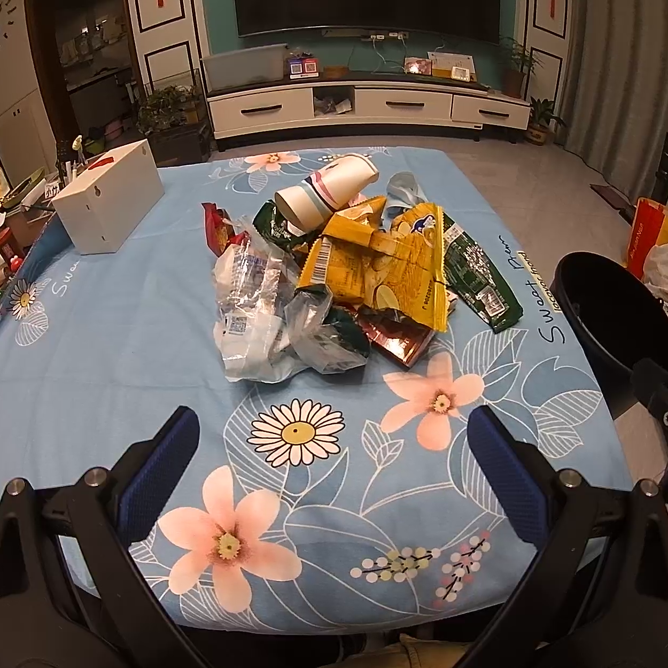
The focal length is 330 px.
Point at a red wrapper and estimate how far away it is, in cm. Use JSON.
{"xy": [398, 339], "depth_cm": 27.4}
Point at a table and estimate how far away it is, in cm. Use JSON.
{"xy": [94, 348], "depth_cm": 30.6}
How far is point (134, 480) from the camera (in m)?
0.065
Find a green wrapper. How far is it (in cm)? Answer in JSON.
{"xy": [475, 269], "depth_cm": 31.4}
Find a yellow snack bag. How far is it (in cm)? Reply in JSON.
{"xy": [387, 263], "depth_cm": 23.7}
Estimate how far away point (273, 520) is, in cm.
20.1
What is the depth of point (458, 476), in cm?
21.5
